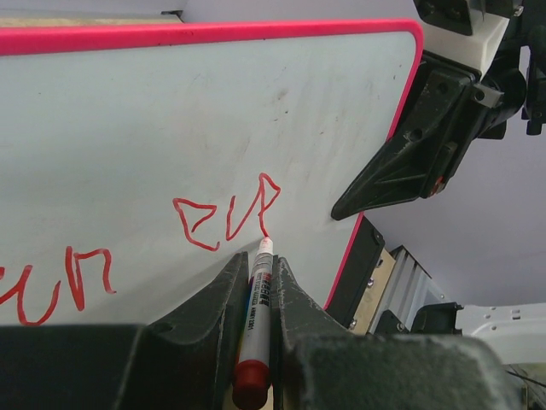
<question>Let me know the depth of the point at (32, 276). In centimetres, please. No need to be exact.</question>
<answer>12 centimetres</answer>
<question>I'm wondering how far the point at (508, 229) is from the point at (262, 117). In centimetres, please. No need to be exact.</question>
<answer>64 centimetres</answer>
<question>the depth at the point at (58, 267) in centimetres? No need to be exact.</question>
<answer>13 centimetres</answer>
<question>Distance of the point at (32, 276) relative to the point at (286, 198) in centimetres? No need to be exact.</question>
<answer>13 centimetres</answer>
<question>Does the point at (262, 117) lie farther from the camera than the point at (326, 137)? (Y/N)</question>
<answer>N</answer>
